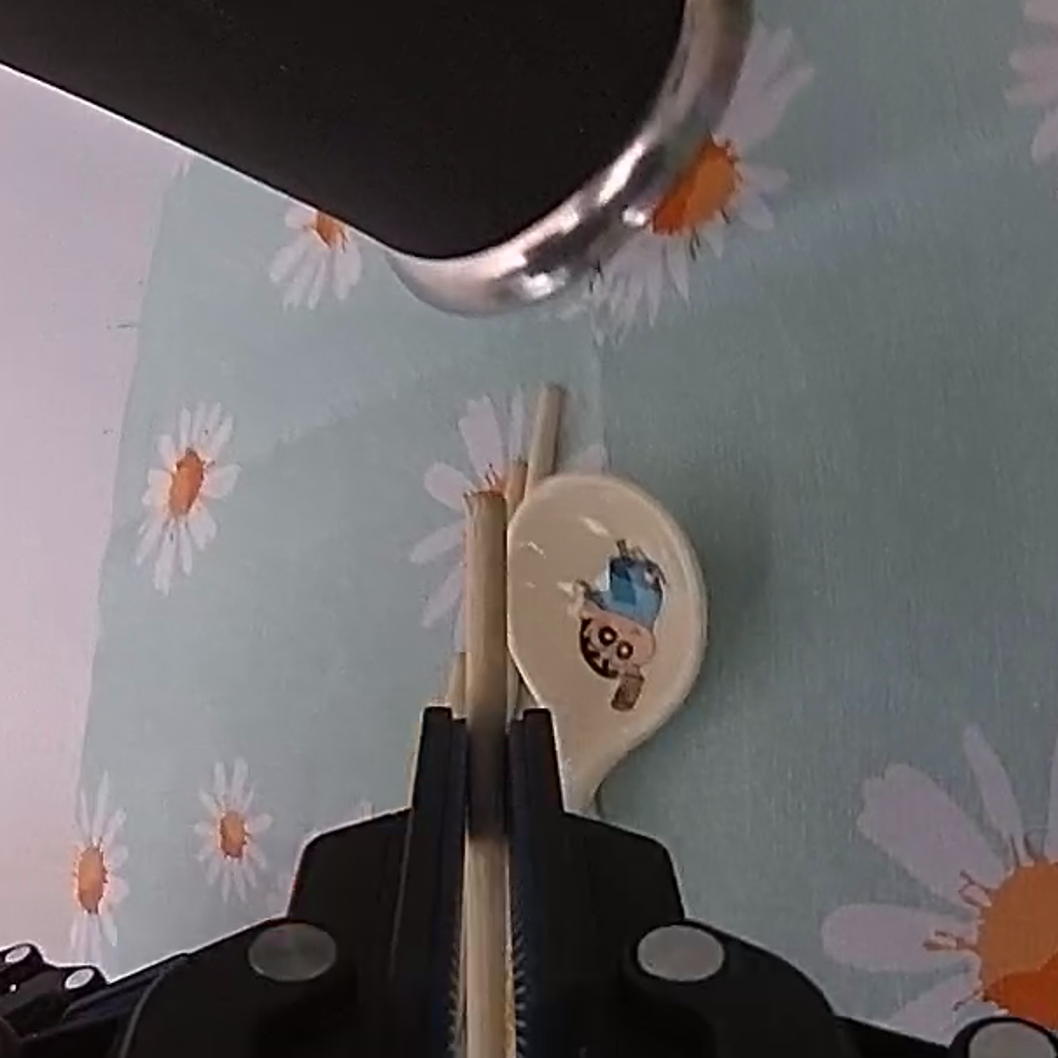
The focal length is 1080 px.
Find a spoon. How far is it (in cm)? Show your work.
Position in the image: (609, 614)
Endpoints: (607, 476), (607, 773)
Span in pixels = 773 - 476 = 297 px
Real span ≈ 5.0 cm
Depth = focal length · real span / span in pixels = 1080 · 5.0 / 297 = 18.2 cm
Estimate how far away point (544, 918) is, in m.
0.085
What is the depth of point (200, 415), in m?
0.338
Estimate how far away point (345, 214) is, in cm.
23.0
